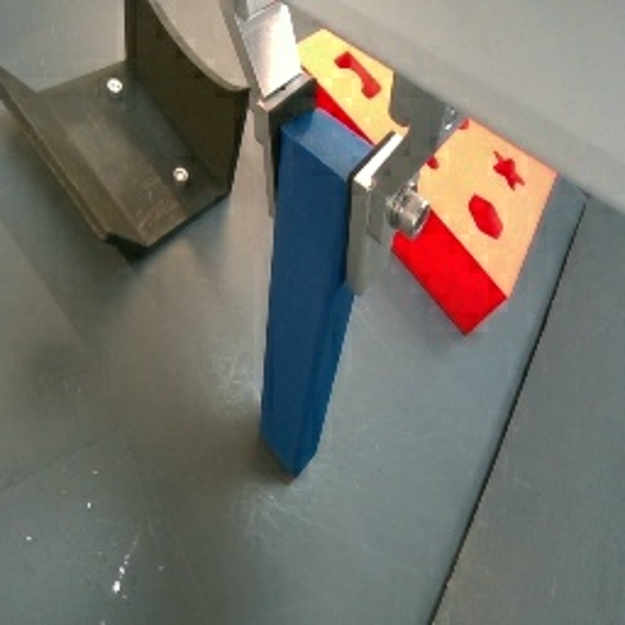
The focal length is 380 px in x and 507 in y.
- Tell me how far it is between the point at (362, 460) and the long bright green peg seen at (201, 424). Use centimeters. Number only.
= Not in view.
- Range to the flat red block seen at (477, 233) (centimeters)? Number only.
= 30.1
